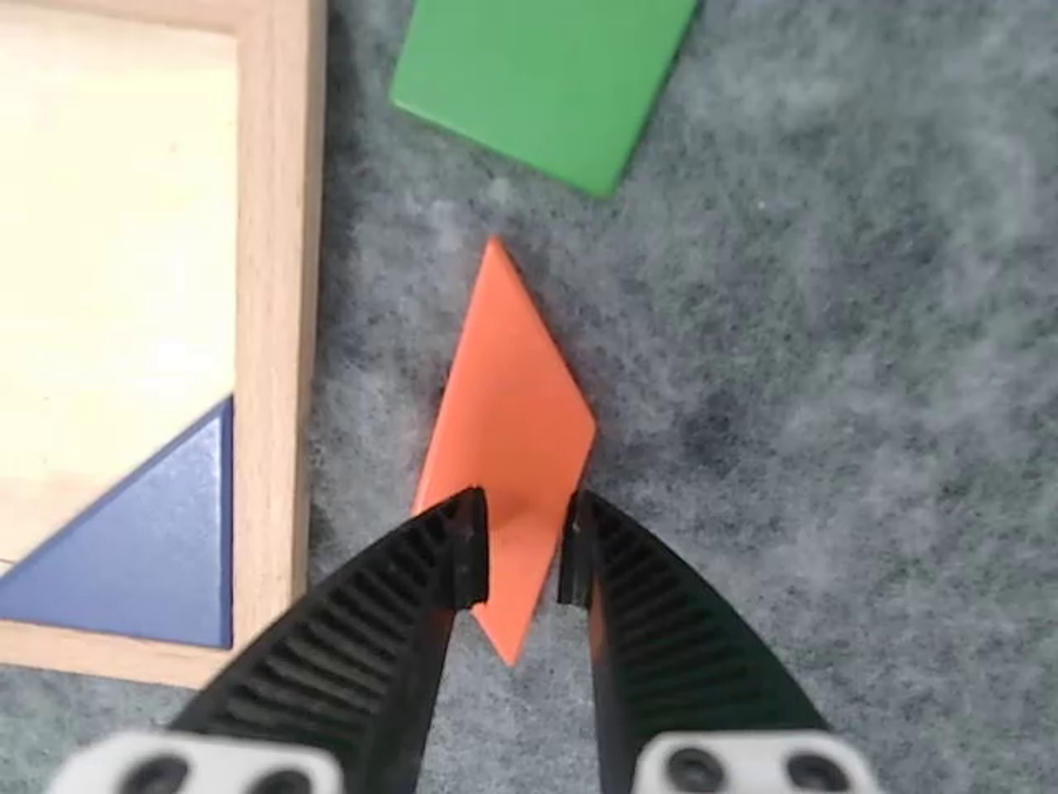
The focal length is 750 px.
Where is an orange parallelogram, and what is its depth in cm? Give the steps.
Pixel: (505, 416)
Edge pixels: (433, 432), (581, 474)
Span in the image = √((581 - 433)² + (474 - 432)²) = 154 px
Actual span ≈ 2.6 cm
Depth = focal length × actual span / span in the image = 750 × 2.6 / 154 = 12.7 cm
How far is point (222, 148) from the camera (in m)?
0.117
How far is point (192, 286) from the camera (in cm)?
12.5
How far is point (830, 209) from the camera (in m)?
0.120
